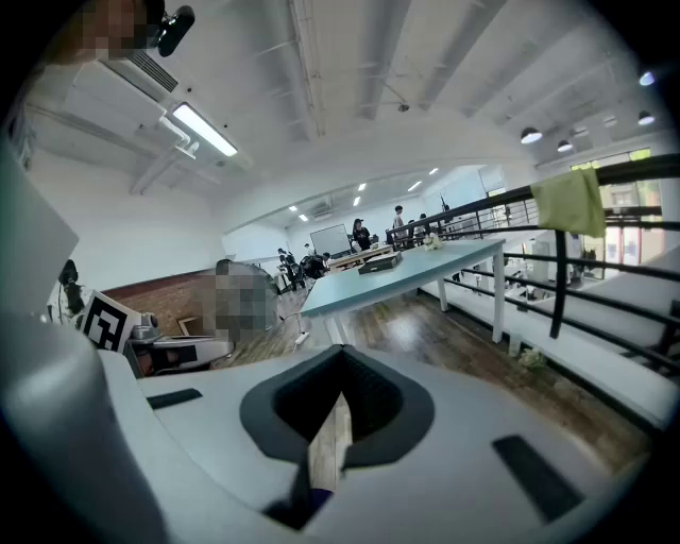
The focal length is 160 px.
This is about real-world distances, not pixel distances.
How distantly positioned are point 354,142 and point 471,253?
11.189ft

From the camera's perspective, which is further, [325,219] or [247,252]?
[325,219]

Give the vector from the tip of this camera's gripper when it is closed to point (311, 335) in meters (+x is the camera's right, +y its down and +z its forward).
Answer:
(-0.369, 0.802, 1.874)

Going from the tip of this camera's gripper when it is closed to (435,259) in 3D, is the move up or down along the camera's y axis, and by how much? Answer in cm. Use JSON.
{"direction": "up", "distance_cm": 10.5}

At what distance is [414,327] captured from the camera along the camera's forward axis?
1447 mm

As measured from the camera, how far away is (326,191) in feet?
9.886

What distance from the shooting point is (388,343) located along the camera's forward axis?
1.366m

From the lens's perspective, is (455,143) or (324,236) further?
(324,236)

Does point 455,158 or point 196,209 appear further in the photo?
point 455,158

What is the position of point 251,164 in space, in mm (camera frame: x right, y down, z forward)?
(-1894, -2232, 2780)

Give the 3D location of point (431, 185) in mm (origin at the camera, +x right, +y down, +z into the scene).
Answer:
(3275, -3028, 4938)

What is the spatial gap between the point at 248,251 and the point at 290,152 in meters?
2.729

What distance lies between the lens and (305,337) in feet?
6.338

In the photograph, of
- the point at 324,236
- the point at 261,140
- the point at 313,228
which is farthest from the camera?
the point at 313,228

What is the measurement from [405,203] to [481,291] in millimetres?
5257

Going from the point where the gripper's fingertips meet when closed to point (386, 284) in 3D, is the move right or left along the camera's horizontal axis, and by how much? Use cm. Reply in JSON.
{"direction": "right", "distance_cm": 20.3}

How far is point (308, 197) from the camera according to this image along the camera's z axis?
3.018m

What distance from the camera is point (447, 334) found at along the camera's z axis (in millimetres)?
1175

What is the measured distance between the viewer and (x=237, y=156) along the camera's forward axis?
2376mm

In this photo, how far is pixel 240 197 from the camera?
3.001 metres

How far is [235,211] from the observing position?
9.958ft

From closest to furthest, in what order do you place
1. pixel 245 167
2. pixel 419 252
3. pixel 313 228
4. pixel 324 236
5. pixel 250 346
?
pixel 419 252
pixel 250 346
pixel 245 167
pixel 324 236
pixel 313 228

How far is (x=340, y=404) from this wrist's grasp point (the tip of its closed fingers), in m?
1.158

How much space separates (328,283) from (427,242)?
76.9 centimetres

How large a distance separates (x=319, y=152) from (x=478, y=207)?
10.360 ft

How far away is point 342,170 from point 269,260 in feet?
11.536

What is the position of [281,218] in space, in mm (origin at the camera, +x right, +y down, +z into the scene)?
(-2140, -1833, 5407)
